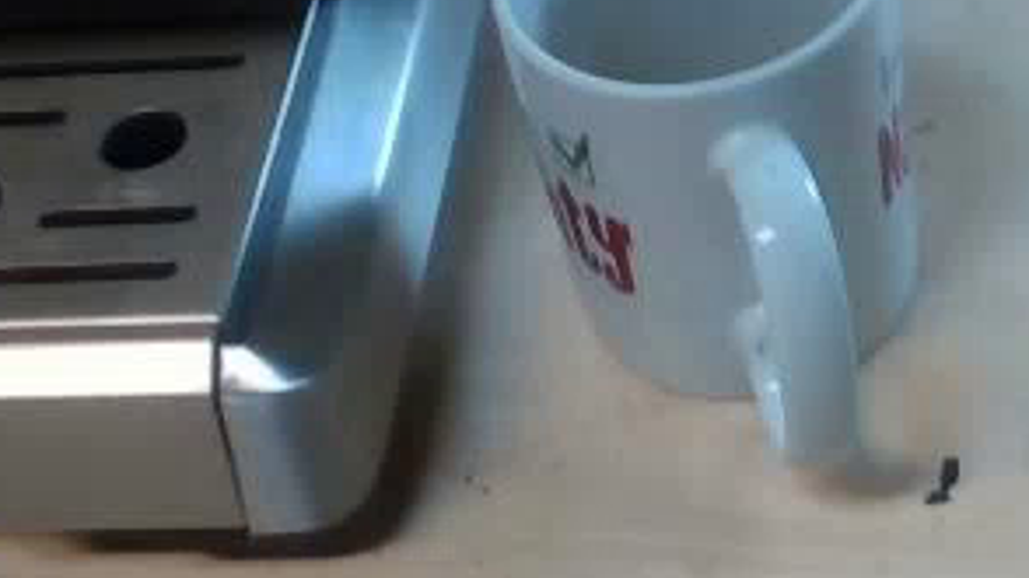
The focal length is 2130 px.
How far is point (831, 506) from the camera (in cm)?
46.1
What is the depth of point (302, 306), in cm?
44.0
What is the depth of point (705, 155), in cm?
41.9
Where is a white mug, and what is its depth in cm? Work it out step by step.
Position in the image: (698, 110)
Edges: (539, 172), (906, 144)
Size in pixels = sqrt((906 - 539)**2 + (172 - 144)**2) = 368 px
Physical size ~ 7.8 cm
Depth = focal length * physical size / size in pixels = 2130 * 7.8 / 368 = 45.1 cm
